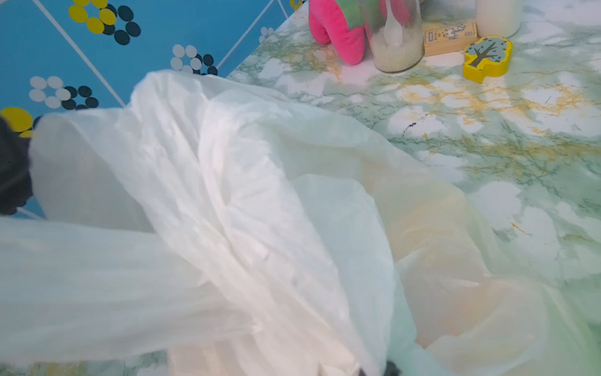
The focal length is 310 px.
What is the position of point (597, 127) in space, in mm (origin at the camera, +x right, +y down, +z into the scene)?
(255, -49, 226)

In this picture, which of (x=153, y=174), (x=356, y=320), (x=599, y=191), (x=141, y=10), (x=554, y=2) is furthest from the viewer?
(x=141, y=10)

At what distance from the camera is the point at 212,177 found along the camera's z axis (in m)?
0.108

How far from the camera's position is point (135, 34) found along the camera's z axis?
19.93 inches

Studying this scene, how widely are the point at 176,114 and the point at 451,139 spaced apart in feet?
0.804

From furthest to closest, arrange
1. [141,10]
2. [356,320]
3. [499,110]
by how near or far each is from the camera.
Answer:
[141,10] → [499,110] → [356,320]

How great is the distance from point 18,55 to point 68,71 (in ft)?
0.143

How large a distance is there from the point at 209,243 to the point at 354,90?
31.8 cm

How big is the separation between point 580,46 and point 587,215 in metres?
0.198

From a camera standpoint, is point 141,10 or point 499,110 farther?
point 141,10

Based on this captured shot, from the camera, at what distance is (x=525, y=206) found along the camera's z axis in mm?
217

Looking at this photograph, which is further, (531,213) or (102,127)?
(531,213)

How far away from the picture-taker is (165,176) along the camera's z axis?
0.120 metres

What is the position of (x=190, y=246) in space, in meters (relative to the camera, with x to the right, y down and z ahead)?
(-0.034, 0.018, 0.110)

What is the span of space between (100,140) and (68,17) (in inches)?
16.46

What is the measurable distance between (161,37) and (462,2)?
1.435ft

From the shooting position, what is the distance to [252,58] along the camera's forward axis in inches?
20.53

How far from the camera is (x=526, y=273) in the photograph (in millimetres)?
191

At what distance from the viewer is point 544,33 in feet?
1.022

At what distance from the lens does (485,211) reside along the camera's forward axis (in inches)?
8.98

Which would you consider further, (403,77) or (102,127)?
(403,77)

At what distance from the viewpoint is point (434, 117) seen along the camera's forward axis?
306 millimetres

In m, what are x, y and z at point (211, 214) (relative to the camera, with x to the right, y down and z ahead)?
(-0.027, 0.008, 0.109)
